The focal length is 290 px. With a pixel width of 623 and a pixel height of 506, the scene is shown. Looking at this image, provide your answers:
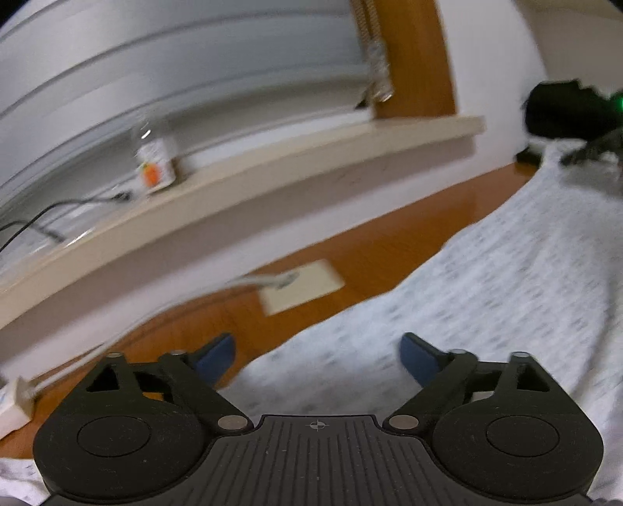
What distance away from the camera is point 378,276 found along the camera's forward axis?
25.9 cm

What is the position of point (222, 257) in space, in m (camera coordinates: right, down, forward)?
(-0.096, -0.006, 0.287)

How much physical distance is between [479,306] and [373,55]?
1.143 feet

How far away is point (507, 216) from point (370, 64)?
272 mm

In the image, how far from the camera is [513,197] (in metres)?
0.357

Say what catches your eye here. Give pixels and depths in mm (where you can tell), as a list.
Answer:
- beige window ledge (273,167)
- clear bottle (154,164)
- pale mat (302,286): 263 mm
- white box (14,405)

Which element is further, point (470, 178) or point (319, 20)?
point (470, 178)

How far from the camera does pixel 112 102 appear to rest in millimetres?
215

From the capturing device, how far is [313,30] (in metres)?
0.300

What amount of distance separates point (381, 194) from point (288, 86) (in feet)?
0.608

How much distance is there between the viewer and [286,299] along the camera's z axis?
0.249m

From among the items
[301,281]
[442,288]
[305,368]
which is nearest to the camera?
[305,368]

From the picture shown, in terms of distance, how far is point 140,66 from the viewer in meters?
0.216

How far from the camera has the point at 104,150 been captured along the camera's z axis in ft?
0.762

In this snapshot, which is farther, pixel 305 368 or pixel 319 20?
pixel 319 20

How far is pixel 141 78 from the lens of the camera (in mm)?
222

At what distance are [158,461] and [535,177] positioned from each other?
24.50 inches

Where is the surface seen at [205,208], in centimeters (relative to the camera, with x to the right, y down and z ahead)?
(-9.0, -4.4, 22.0)
